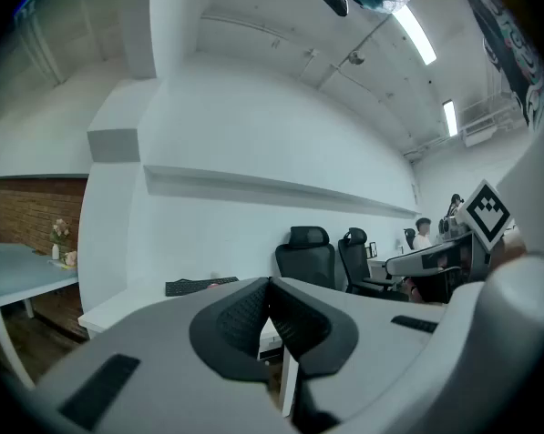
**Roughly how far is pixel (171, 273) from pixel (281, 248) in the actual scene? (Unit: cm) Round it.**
82

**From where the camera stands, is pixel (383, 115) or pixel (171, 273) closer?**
pixel (171, 273)

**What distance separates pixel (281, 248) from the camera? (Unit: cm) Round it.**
107

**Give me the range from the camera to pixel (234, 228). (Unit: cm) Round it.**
101

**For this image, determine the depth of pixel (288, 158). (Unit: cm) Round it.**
110

